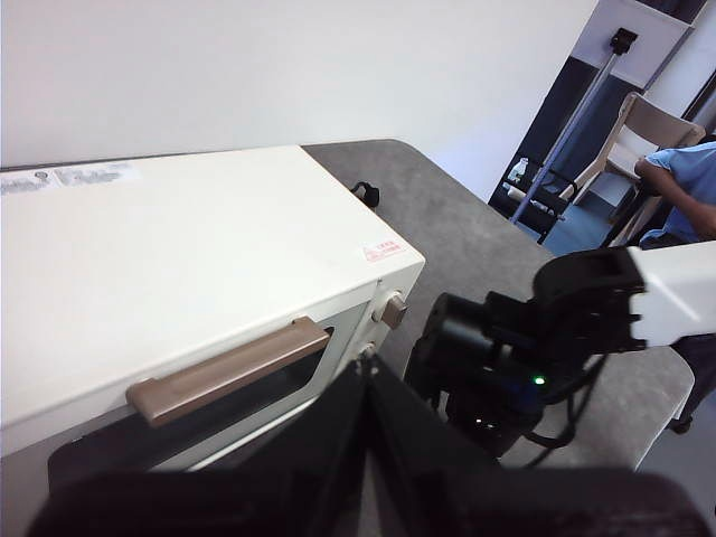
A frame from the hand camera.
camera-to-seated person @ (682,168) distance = 153.0 cm
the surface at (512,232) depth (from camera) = 102.9 cm
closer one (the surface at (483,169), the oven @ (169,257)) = The oven @ (169,257)
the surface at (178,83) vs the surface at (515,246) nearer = The surface at (178,83)
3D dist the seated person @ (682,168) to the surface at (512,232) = 85.2 cm
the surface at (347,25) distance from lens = 88.5 cm
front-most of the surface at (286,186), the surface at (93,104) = The surface at (286,186)
